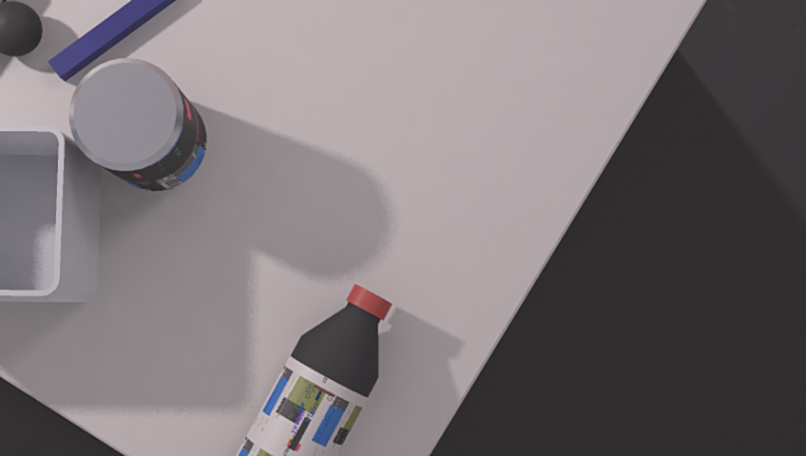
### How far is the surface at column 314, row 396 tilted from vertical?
87°

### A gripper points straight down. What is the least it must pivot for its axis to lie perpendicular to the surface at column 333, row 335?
37°

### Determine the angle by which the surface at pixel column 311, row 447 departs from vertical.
64°

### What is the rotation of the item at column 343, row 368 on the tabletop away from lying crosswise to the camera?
62°

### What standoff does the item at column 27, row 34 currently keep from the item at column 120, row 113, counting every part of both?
2.8 in

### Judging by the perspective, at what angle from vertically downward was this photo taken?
6°

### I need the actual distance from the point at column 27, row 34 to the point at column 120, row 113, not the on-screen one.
5.3 in

